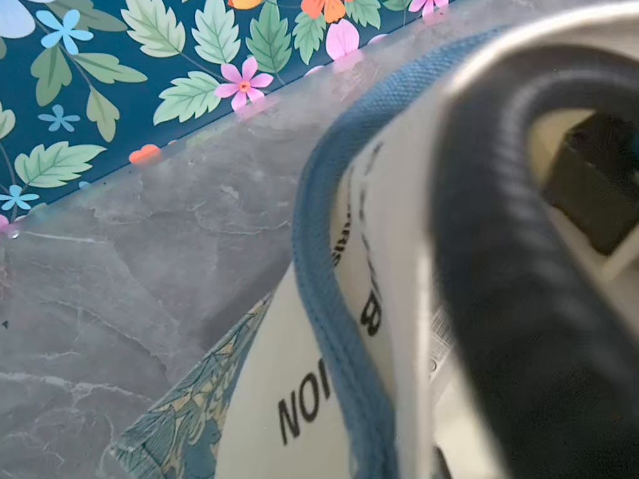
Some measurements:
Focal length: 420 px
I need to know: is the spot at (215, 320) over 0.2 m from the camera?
yes
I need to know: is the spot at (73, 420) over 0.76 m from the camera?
no
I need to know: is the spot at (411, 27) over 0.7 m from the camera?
no
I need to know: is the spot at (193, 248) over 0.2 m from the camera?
yes
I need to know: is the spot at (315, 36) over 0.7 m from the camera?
no
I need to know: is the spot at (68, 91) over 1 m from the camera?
no
